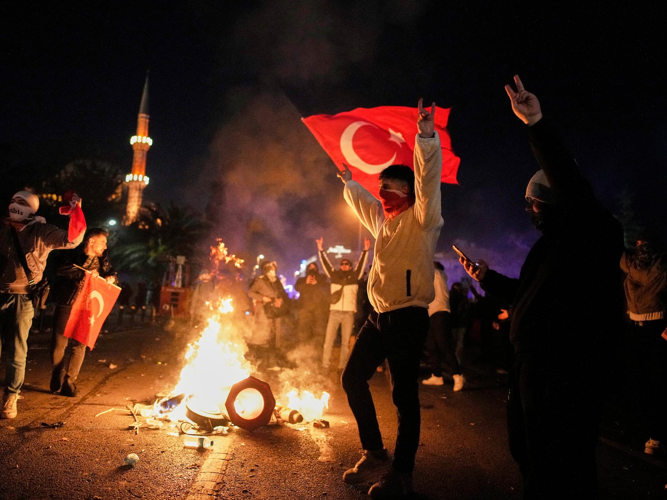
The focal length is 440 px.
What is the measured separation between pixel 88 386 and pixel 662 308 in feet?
21.3

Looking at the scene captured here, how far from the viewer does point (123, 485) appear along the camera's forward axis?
269 centimetres

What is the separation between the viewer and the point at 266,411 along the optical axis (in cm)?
399

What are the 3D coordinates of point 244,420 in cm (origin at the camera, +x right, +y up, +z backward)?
(-80, -153, -390)

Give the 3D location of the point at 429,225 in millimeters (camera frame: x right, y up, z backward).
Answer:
(638, 162, -2929)

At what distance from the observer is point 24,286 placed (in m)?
3.98

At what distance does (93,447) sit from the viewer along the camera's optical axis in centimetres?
332

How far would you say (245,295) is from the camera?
457 inches

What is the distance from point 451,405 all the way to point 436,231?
11.9 ft

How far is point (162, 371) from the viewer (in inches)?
270

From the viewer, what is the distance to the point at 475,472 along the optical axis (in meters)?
3.47

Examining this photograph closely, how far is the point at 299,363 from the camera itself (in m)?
8.47

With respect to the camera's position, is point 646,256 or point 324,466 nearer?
point 324,466

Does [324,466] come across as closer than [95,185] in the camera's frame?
Yes

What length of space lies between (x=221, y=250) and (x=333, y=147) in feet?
57.5

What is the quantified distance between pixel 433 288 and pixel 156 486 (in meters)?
2.20

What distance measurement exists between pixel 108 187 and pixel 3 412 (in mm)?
38082

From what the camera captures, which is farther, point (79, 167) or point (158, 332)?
point (79, 167)

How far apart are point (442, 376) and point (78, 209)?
19.9ft

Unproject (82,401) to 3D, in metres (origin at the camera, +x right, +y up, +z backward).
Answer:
(-2.72, -1.65, -4.65)

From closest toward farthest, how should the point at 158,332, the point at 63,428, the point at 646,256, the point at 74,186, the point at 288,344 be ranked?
1. the point at 63,428
2. the point at 646,256
3. the point at 288,344
4. the point at 158,332
5. the point at 74,186

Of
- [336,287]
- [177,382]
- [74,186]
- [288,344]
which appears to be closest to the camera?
[177,382]

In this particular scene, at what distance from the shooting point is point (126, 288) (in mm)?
16281
